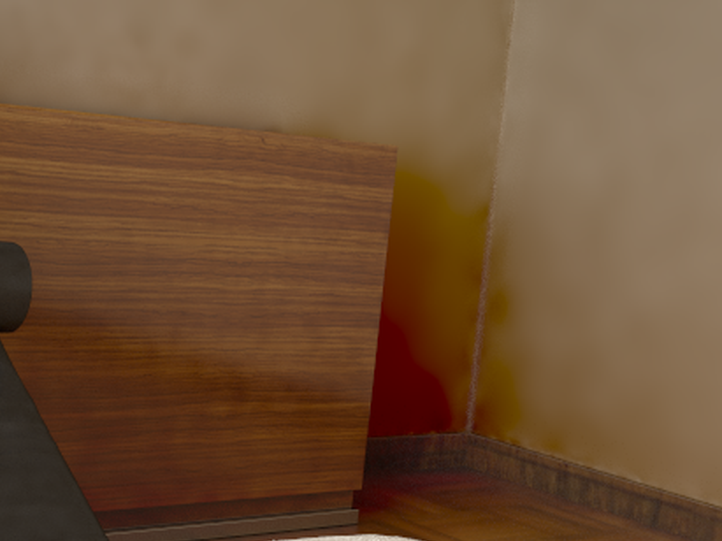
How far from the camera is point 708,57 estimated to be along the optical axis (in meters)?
3.92

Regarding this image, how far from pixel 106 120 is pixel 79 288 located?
343 mm

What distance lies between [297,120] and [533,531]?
3.88 ft

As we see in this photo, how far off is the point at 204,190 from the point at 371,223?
19.0 inches

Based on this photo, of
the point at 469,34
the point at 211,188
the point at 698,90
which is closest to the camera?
the point at 211,188

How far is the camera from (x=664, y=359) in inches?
158

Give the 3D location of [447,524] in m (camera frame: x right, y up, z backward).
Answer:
(0.21, -0.61, -3.81)

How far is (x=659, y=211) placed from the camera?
403 centimetres

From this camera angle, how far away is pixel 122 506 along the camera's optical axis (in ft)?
10.7

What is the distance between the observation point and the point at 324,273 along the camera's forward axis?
3.53 meters

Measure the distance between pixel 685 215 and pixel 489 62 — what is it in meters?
0.77

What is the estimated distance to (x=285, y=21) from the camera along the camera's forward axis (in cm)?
391

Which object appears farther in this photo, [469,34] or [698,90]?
[469,34]

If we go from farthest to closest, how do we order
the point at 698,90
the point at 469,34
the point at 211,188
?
the point at 469,34, the point at 698,90, the point at 211,188

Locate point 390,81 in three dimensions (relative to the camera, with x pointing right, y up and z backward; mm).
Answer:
(81, 511, -4167)

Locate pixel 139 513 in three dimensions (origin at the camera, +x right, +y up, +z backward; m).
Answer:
(-0.47, -0.51, -3.32)

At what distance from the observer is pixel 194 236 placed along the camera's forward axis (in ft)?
10.8

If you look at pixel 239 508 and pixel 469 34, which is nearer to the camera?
pixel 239 508

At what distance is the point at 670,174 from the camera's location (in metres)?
4.01

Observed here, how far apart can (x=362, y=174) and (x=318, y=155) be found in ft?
0.46

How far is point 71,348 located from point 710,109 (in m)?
1.76

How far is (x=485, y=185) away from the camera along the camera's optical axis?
4456mm
